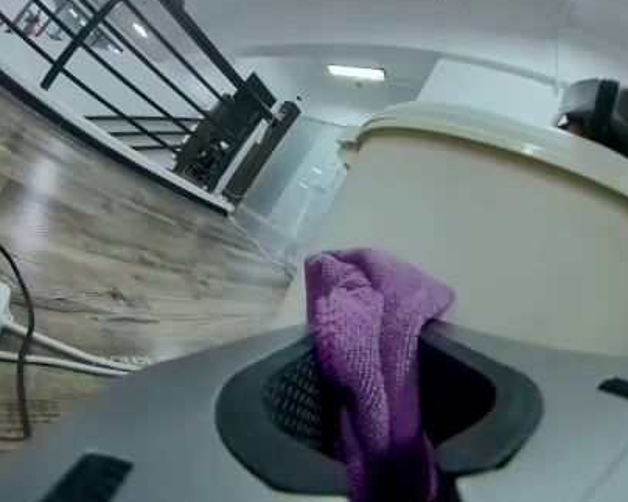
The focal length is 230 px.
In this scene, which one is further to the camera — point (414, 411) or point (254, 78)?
point (254, 78)

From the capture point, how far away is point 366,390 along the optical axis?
0.09 metres

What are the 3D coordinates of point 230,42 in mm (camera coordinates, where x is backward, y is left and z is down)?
(-3007, 1589, -3291)

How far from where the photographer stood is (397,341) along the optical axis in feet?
0.29

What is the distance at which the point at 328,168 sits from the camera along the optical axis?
13.147 feet

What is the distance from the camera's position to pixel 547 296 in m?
0.08

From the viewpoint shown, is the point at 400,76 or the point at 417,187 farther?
the point at 400,76

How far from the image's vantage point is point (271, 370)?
7.7 cm

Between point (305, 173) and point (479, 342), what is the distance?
172.33 inches

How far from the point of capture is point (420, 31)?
4.879 ft

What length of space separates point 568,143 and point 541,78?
215.3 centimetres

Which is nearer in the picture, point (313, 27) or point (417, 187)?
point (417, 187)

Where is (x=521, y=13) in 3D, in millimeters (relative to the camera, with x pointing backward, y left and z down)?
(-988, -1949, -2334)

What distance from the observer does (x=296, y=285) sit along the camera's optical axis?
0.592 feet

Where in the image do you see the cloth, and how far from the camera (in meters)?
(369, 352), 0.090 meters

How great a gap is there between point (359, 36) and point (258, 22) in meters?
2.25

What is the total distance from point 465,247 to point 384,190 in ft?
0.20

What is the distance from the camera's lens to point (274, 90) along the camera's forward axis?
4.37 metres
